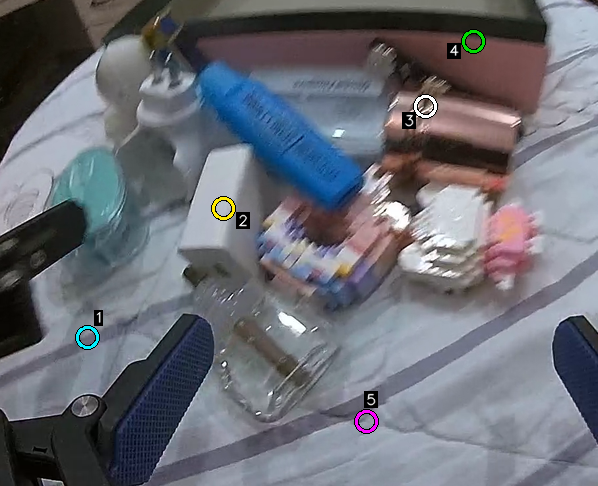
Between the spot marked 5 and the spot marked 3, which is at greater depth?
the spot marked 3
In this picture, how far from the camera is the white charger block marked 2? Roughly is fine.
approx. 6 inches
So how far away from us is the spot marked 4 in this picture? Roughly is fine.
approx. 7 inches
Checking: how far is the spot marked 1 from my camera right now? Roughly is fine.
approx. 7 inches
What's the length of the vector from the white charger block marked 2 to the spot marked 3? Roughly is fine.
approx. 4 inches
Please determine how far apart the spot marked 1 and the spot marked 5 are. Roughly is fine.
approx. 5 inches
